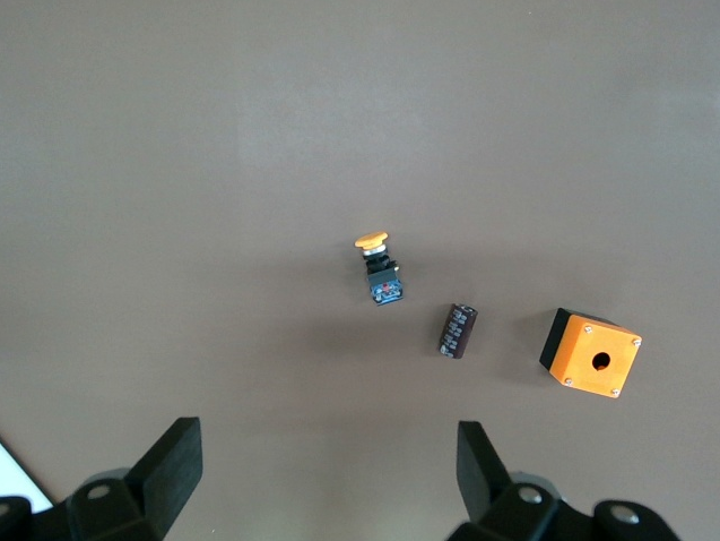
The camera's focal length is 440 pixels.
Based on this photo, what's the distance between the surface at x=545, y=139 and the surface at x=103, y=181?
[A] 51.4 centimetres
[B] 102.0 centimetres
A
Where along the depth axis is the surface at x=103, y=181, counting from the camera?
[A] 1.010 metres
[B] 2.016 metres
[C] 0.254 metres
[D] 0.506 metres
D
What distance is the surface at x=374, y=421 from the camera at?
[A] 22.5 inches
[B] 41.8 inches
A
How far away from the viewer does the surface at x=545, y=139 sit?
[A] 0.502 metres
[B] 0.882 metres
A
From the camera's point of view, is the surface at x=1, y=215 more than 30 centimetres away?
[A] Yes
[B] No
A
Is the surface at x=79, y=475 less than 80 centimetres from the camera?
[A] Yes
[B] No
A
